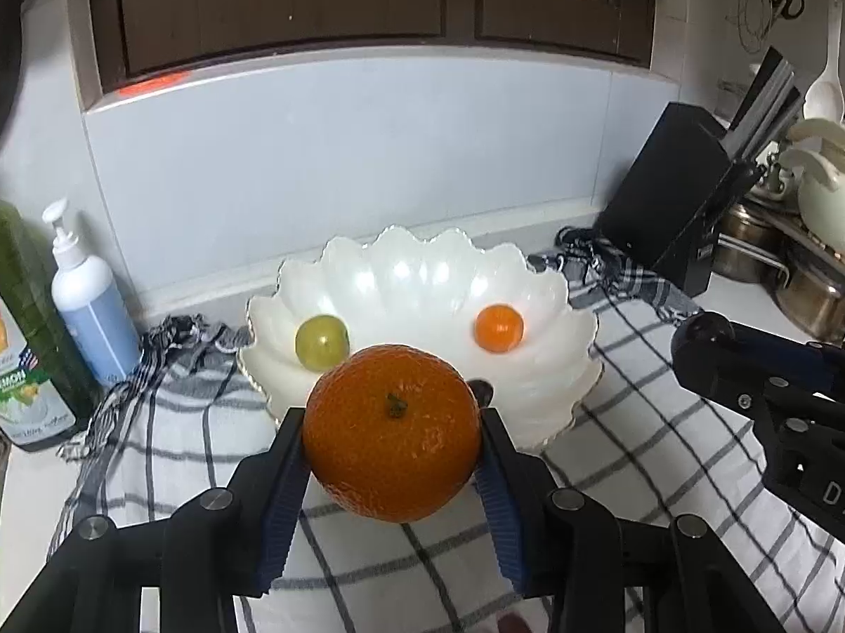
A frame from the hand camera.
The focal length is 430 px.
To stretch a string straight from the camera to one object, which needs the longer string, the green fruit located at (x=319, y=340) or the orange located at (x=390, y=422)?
the green fruit
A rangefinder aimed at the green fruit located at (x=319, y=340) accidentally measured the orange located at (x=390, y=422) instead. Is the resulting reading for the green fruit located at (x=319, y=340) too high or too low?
too low
